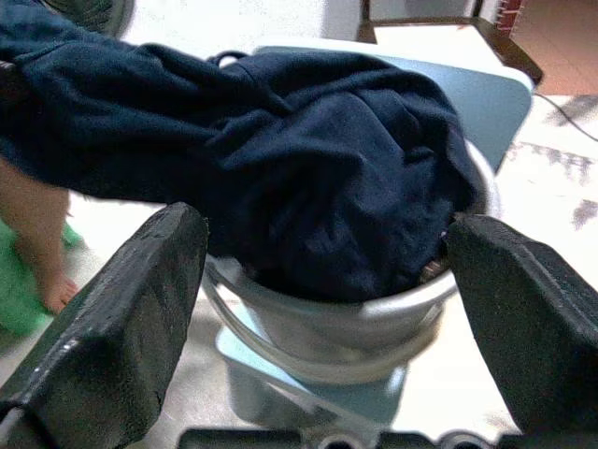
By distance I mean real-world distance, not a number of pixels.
The distance of the spot at pixel <400, 398> from the spot at pixel <454, 410> is about 312 millimetres.
Between the spot at pixel <477, 167> and the spot at pixel <278, 118>, the one lying at greater depth is the spot at pixel <477, 167>.
The z-distance from the camera to the spot at pixel <454, 410> is 786 millimetres.
Between the spot at pixel <121, 290> and the spot at pixel <278, 118>, the distance is 236 millimetres.
Along the camera's viewing axis, the spot at pixel <400, 398> is 564 millimetres out.
Relative to the camera, the spot at pixel <178, 81> is deeper than the spot at pixel <496, 335> by 159 millimetres.
Along the camera's viewing axis, the spot at pixel <121, 290> is 63 millimetres out.
